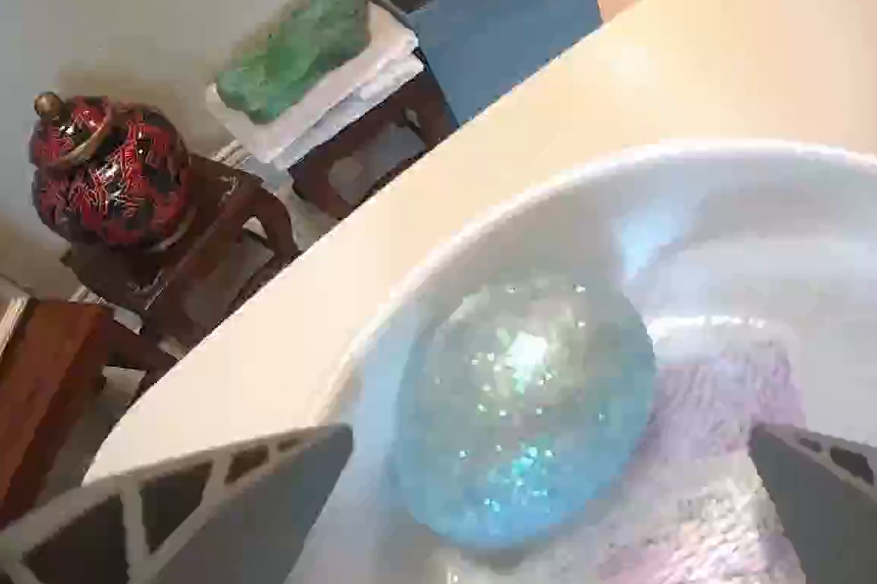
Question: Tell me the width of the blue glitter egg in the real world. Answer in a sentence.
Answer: From the image, the width of the blue glitter egg is estimated at 0.044 m.

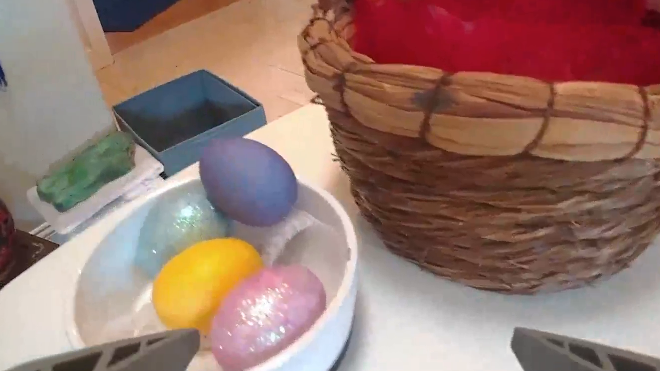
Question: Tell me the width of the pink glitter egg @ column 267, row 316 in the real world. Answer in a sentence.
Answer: From the image, the width of the pink glitter egg @ column 267, row 316 is estimated at 0.036 m.

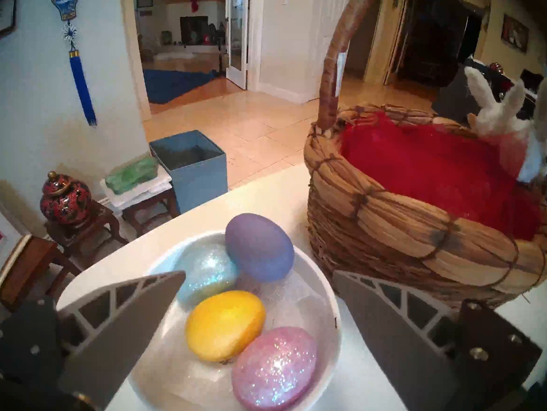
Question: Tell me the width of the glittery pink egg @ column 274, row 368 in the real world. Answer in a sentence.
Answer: From the image, the width of the glittery pink egg @ column 274, row 368 is estimated at 0.055 m.

